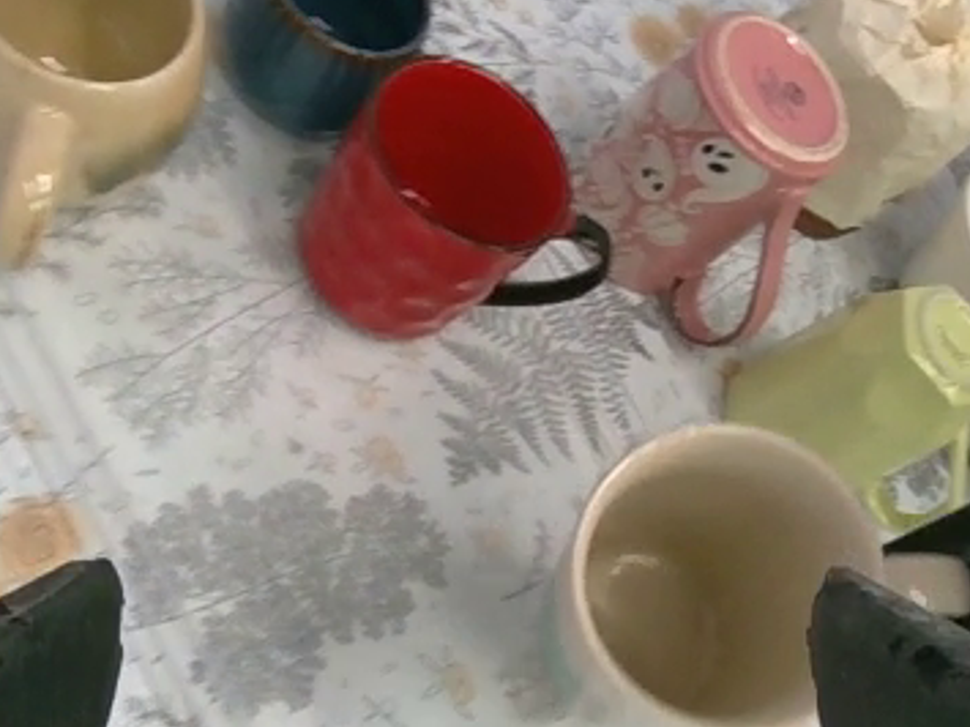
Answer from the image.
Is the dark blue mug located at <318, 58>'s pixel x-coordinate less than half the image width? yes
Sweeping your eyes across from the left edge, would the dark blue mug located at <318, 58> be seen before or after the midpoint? before
